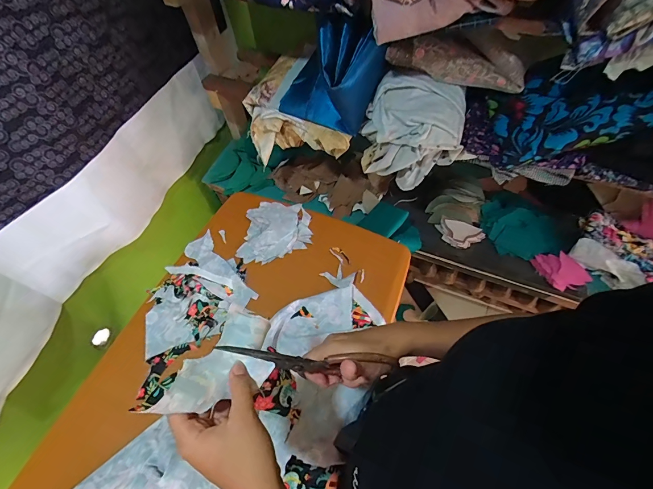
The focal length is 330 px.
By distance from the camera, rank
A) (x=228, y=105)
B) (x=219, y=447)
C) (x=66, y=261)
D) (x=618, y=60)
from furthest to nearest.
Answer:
(x=228, y=105)
(x=66, y=261)
(x=618, y=60)
(x=219, y=447)

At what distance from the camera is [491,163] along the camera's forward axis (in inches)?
25.04

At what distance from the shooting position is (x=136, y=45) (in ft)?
2.462

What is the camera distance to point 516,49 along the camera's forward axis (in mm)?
620

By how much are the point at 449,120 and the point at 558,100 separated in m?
0.179

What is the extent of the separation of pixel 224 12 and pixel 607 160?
1.022 meters

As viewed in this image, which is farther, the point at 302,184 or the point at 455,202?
the point at 302,184

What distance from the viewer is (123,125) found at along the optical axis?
77.4 centimetres

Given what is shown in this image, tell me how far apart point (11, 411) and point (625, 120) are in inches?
54.55

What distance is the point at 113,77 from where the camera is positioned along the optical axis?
2.365 feet

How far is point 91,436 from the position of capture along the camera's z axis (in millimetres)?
596

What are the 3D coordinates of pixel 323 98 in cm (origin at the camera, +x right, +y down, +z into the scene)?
(-0.7, -30.6, 69.2)

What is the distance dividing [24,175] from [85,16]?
0.326 meters

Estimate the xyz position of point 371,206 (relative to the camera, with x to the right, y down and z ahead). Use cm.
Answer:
(12.3, -10.5, 90.2)

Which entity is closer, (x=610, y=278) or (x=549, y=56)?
(x=549, y=56)

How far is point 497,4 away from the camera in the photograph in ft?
1.544

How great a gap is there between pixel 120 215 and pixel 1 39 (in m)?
0.395

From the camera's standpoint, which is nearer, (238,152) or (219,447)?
(219,447)

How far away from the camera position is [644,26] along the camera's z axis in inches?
15.63

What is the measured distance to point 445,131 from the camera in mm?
608

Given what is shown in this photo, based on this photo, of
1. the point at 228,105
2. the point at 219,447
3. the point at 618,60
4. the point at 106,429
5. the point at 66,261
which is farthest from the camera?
the point at 228,105

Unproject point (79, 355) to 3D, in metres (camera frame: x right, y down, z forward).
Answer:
(-0.679, 0.306, 0.911)
